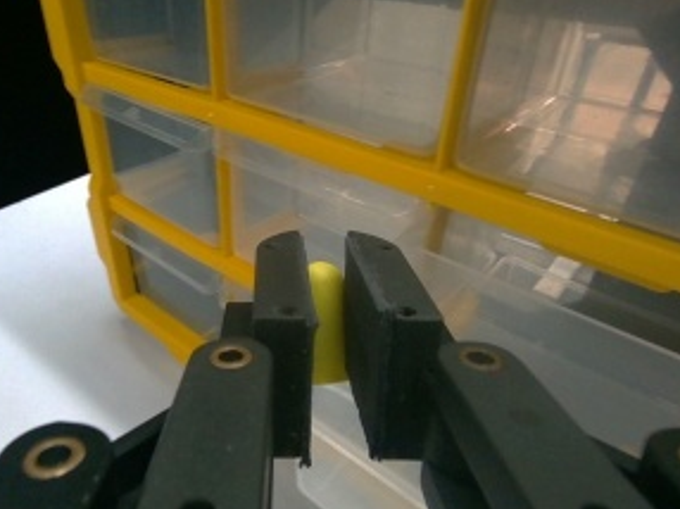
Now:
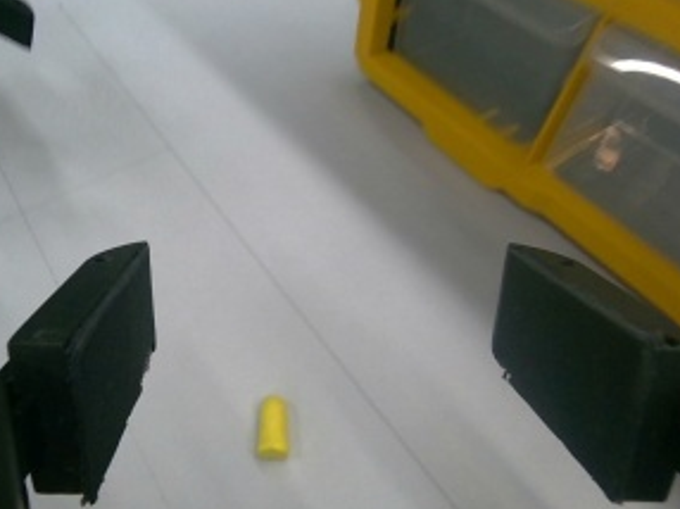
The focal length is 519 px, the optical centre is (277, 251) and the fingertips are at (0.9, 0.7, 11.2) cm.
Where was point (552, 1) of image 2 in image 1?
[197, 266]
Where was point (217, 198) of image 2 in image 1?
out of view
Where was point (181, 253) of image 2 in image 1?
out of view
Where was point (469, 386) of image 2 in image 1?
out of view
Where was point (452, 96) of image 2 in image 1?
[183, 323]
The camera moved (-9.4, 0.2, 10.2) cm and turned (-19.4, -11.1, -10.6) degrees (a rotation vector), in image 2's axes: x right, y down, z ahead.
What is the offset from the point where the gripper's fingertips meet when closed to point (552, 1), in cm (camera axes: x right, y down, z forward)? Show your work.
Same point in image 1: (197, 266)
Lens distortion: small
With the camera's turn undone = (197, 266) rotated by (19.4, 11.1, 10.6) degrees = (313, 80)
Shift in x = 313 − 552 = -239 px
Pixels from centre = 313 − 277 = 36 px
Depth = (focal length × move right − pixels from centre × move ahead) ÷ shift = (519 × (-9.4) − 36 × 10.2) ÷ (-239) = (-4878.6 − 367.2) ÷ (-239) = -5245.8 ÷ (-239) = 21.9 cm
Right of the camera ≈ 11.7 cm
Down from the camera ≈ -10.7 cm
From the fingertips = (right, down, depth) − fingertips = (11.7, -10.7, 21.9) − (0.9, 0.7, 11.2) = (10.8, -11.4, 10.7) cm
If I closed now, would that point be between the fingertips? no
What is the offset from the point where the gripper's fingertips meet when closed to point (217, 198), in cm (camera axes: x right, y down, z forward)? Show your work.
Same point in image 1: out of view, so can't triangulate
Depth ≈ 29.2 cm
Right of the camera = (x − centre x) × depth ÷ focal length = (217 − 277) × 29.2 ÷ 519 = -3.4 cm
Down from the camera = (y − centre y) × depth ÷ focal length = (198 − 251) × 29.2 ÷ 519 = -3.0 cm
From the fingertips = (right, down, depth) − fingertips = (-3.4, -3.0, 29.2) − (0.9, 0.7, 11.2) = (-4.3, -3.7, 18.0) cm
If I closed now, would that point be between the fingertips? no
